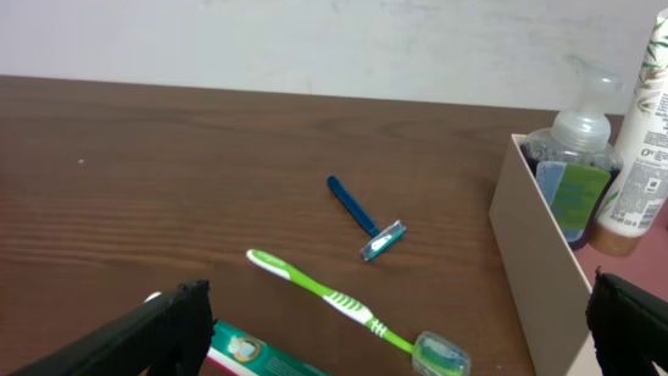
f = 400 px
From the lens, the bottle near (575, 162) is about 0.31 m away.
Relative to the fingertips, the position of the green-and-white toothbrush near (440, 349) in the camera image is lower.
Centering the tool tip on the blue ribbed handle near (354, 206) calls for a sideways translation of 0.04 m left.
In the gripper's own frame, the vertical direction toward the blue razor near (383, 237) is down.
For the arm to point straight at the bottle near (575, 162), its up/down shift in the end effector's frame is 0.07 m down.
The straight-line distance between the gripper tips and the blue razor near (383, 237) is 0.24 m.
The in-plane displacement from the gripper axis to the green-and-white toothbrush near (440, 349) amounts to 0.03 m right and 0.14 m down.
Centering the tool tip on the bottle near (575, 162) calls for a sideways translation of 0.14 m right.
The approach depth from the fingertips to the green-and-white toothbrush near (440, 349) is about 0.10 m.
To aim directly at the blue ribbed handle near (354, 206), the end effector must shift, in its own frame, down.
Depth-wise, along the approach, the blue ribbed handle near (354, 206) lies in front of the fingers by 0.24 m.
